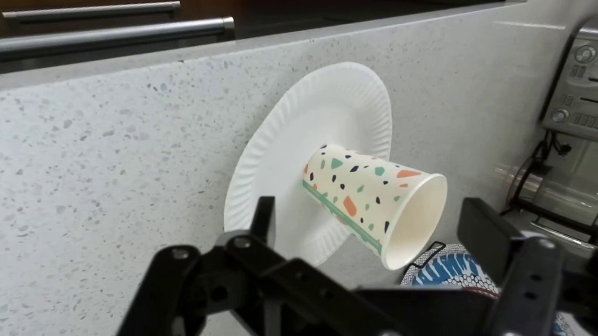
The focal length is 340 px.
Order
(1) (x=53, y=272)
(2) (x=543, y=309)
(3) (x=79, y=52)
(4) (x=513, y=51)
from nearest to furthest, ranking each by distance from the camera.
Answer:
1. (2) (x=543, y=309)
2. (1) (x=53, y=272)
3. (3) (x=79, y=52)
4. (4) (x=513, y=51)

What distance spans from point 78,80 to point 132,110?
0.031 meters

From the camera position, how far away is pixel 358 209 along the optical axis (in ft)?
0.913

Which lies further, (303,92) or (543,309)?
(303,92)

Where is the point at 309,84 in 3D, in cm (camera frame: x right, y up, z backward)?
(0.7, 6.7, -27.0)

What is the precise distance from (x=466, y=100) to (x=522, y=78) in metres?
0.237

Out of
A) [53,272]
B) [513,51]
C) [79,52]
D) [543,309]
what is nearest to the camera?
[543,309]

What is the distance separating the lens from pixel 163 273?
98mm

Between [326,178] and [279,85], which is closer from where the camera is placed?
[279,85]

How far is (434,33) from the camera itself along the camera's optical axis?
0.394 metres

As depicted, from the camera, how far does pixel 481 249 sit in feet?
0.463

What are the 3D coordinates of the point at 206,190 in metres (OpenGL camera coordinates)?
(-0.073, -0.016, -0.261)

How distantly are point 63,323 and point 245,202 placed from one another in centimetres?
14.7

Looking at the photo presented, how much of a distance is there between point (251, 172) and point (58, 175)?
13.1cm

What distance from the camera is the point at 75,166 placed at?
0.633 feet

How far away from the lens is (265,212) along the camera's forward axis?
0.455 feet

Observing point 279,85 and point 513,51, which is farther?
point 513,51

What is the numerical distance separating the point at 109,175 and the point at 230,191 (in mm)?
92

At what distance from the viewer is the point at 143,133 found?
212 millimetres

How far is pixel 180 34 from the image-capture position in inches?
10.76

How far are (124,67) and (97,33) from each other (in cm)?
6.8

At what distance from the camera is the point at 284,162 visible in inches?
12.09

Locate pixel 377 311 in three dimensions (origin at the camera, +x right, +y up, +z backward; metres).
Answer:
(0.017, -0.032, -0.076)
